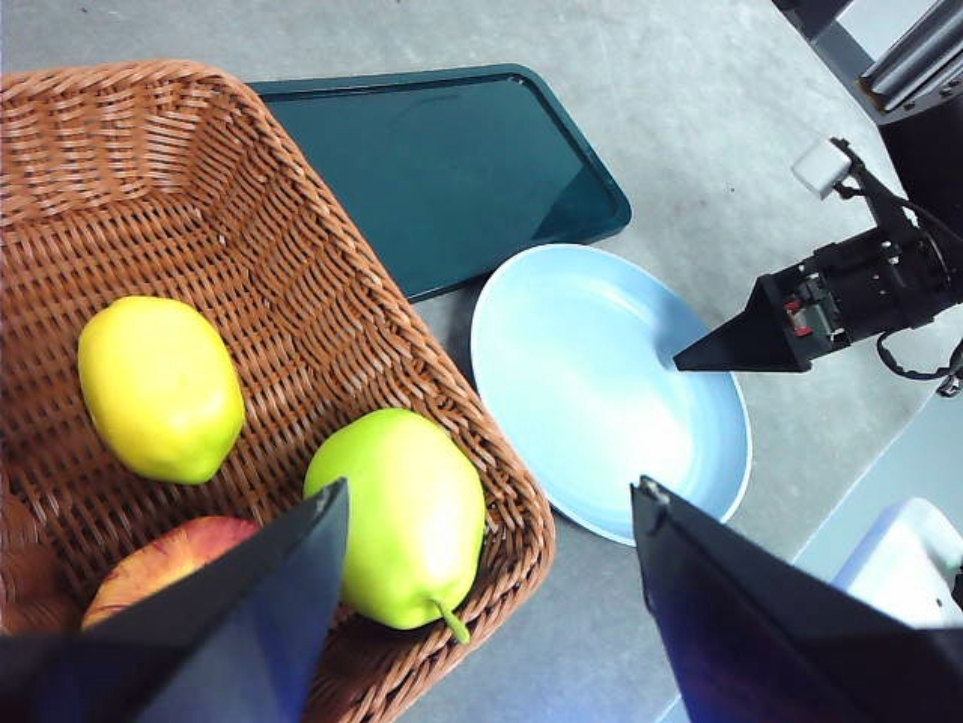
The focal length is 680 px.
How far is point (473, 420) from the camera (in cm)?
30.4
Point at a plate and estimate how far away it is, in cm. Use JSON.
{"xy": [577, 332], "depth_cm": 45.0}
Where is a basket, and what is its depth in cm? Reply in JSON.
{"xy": [155, 179], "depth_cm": 34.6}
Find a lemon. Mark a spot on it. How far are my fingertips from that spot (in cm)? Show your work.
Where the fingertips would meet: at (492, 500), depth ≈ 13.3 cm
Lemon: at (158, 375), depth ≈ 25.0 cm
Forward = object depth - fingertip depth = 25.0 - 13.3 = 11.7 cm
Right of the fingertips ≈ -12.1 cm
Down from the fingertips ≈ -2.2 cm
Total distance = sqrt(forward^2 + right^2 + down^2) = sqrt(11.7^2 + (-12.1)^2 + (-2.2)^2) = 17.0 cm
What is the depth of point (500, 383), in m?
0.399
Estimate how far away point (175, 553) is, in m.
0.215
